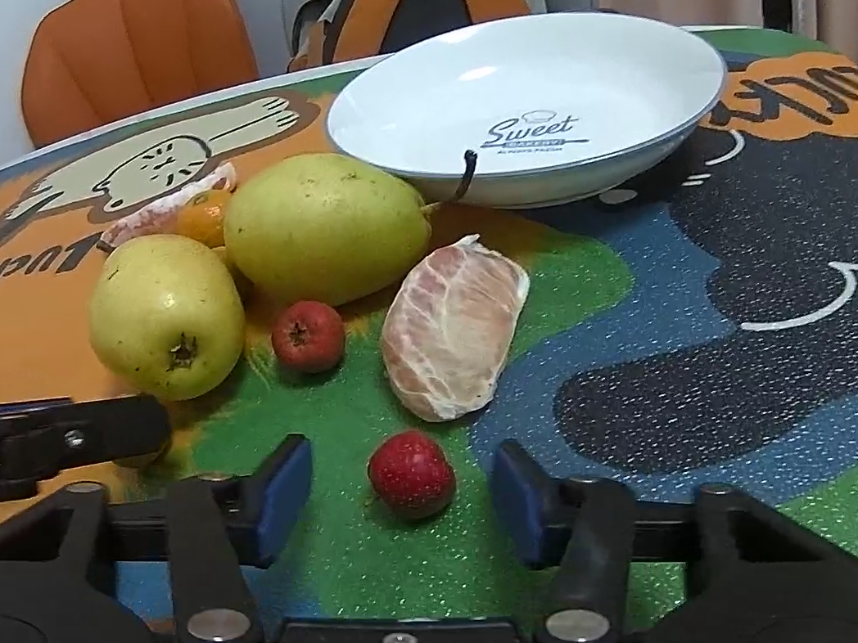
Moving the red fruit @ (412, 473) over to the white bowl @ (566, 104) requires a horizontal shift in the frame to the right.
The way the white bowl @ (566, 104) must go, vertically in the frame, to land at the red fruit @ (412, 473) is down.
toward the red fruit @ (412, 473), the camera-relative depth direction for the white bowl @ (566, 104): closer
